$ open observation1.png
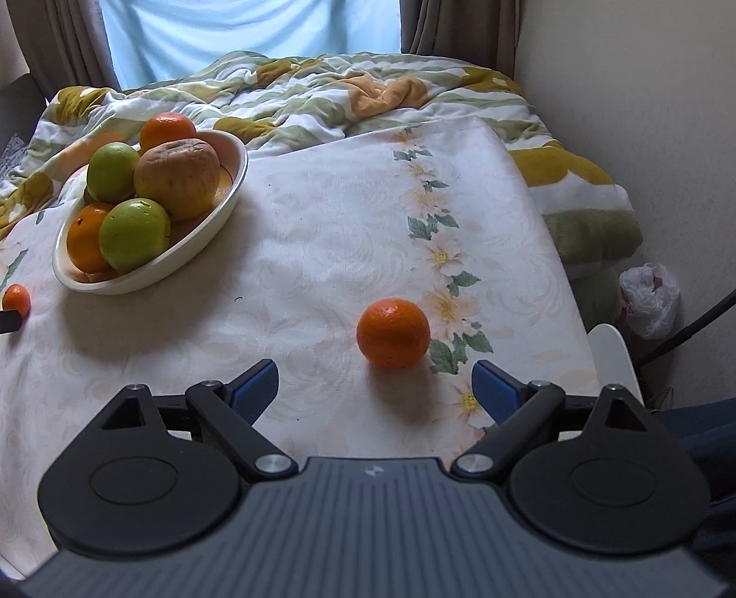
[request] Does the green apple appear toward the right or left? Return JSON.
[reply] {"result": "left"}
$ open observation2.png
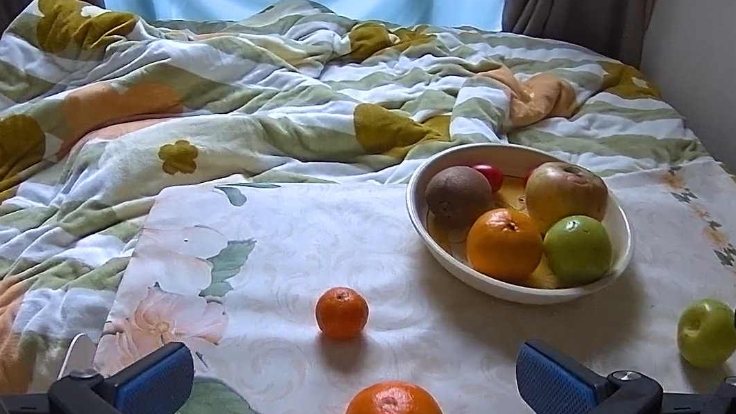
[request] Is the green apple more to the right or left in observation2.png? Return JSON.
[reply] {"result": "right"}
